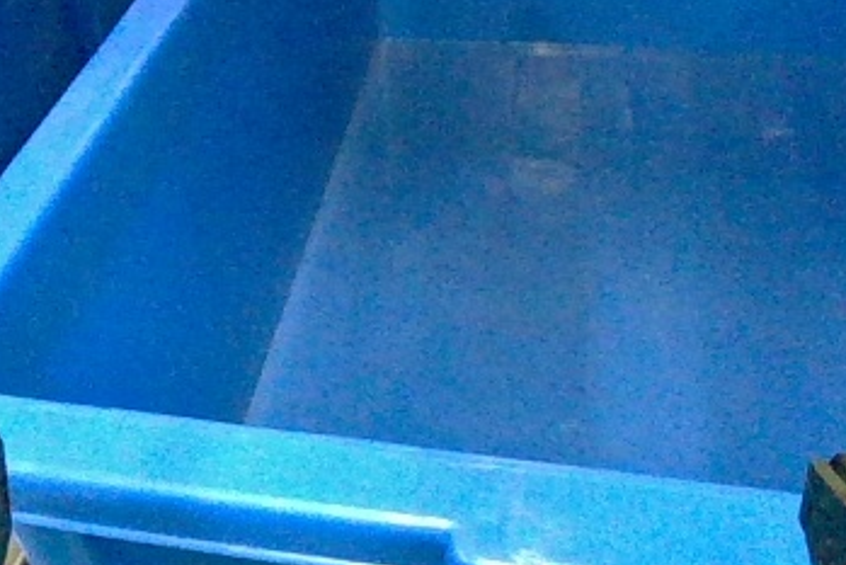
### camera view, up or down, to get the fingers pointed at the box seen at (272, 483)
down

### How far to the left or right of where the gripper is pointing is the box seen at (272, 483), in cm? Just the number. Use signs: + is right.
-1.5

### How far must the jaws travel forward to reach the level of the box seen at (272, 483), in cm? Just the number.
4.0

